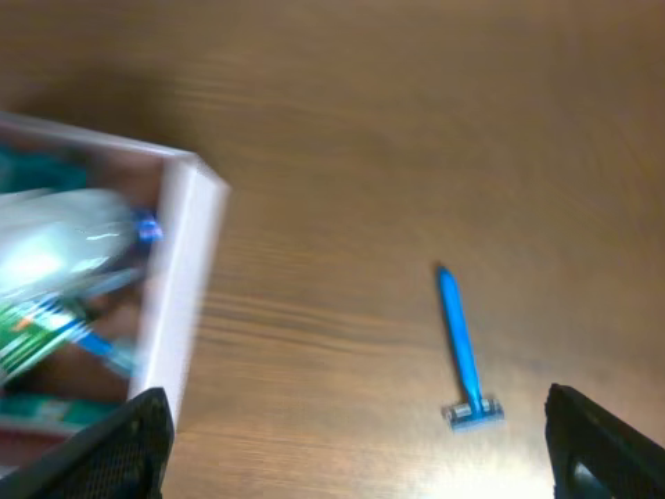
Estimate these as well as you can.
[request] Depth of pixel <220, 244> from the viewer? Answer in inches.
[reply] ~13.3 inches
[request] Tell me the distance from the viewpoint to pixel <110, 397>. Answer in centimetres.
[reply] ~32.9 centimetres
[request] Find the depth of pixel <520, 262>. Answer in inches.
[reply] ~13.3 inches
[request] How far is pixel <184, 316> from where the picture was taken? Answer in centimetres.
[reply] ~30.6 centimetres
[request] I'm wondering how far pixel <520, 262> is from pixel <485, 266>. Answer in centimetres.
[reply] ~2.7 centimetres
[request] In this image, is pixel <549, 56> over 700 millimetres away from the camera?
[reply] nope
